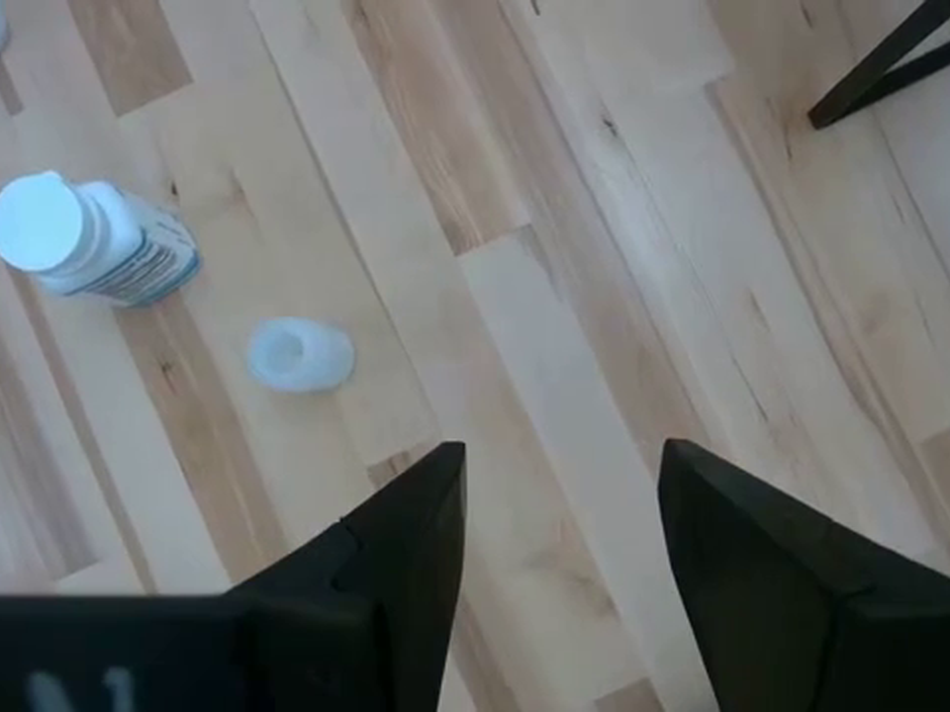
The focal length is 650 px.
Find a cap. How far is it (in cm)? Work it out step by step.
Position in the image: (42, 216)
Edge pixels: (2, 257), (72, 187)
Size in the image = √((72 − 2)² + (257 − 187)²) = 99 px
Physical size ≈ 4.0 cm
Distance = focal length × physical size / size in the image = 650 × 4.0 / 99 = 26.3 cm
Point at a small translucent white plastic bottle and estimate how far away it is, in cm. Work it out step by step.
Position in the image: (103, 246)
Edge pixels: (84, 293), (105, 182)
Size in the image = √((105 − 84)² + (293 − 182)²) = 113 px
Physical size ≈ 5.0 cm
Distance = focal length × physical size / size in the image = 650 × 5.0 / 113 = 28.8 cm
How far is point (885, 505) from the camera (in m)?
0.330
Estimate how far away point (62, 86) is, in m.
0.345
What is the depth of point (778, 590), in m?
0.068
